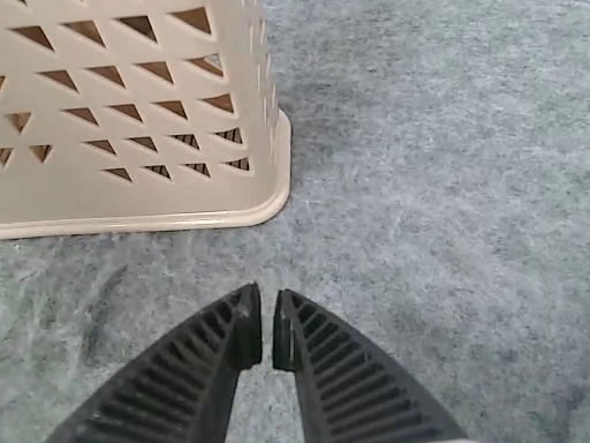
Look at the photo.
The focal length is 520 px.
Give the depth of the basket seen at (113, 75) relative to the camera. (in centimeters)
Somewhere near 15.8cm.
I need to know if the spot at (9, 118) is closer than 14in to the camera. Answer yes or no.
yes
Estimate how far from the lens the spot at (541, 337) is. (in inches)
It's roughly 7.1in from the lens.
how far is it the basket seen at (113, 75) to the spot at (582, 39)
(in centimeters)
Roughly 22.4cm in a straight line.
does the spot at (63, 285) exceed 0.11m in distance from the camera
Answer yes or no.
yes
